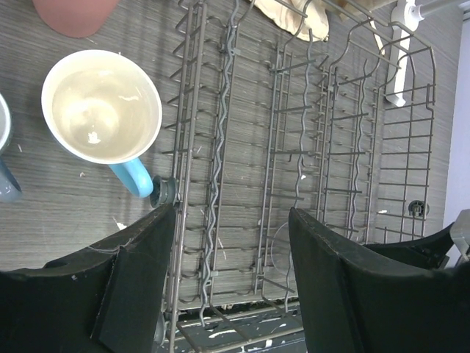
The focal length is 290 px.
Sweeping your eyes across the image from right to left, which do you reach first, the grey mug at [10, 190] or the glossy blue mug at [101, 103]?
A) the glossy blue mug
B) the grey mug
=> A)
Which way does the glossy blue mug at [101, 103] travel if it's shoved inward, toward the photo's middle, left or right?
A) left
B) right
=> B)
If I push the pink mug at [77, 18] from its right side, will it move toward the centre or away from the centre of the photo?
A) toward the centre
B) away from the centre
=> B)
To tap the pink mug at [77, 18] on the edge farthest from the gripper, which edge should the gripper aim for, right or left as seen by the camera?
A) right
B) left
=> B)
